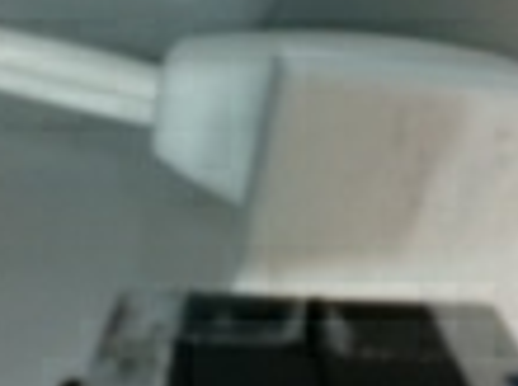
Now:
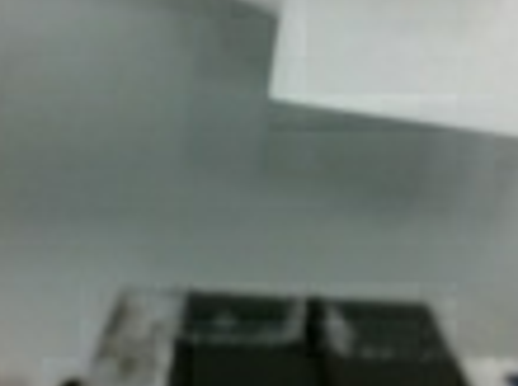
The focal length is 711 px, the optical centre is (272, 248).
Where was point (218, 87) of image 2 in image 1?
[168, 235]
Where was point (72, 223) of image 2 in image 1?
[5, 352]
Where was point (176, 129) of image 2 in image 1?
[119, 272]
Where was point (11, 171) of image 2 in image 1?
out of view
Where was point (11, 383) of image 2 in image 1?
out of view
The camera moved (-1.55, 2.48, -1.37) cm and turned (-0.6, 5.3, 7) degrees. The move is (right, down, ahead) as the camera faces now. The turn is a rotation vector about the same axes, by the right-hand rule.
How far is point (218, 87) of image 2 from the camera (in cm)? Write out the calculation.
Match in image 1: (168, 235)
Lens distortion: small
Corrected for the turn = (168, 235) rotated by (0.6, -5.3, -7) degrees = (99, 244)
Disparity in y = 244 - 87 = 157 px
Pixels from centre = 244 - 248 = -4 px
Depth = (focal length × move down - pixels from centre × move ahead) / disparity = (711 × 2.48 - (-4) × (-1.37)) / 157 = (1763.28 - 5.48) / 157 = 1757.8 / 157 = 11.2 cm
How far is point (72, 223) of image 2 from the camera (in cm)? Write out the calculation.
Match in image 1: (5, 352)
Lens distortion: small
Corrected for the turn = (5, 352) rotated by (0.6, -5.3, -7) degrees = (-57, 385)
Disparity in y = 385 - 223 = 162 px
Pixels from centre = 385 - 248 = 137 px
Depth = (focal length × move down - pixels from centre × move ahead) / disparity = (711 × 2.48 - 137 × (-1.37)) / 162 = (1763.28 - (-187.69)) / 162 = 1950.97 / 162 = 12.0 cm
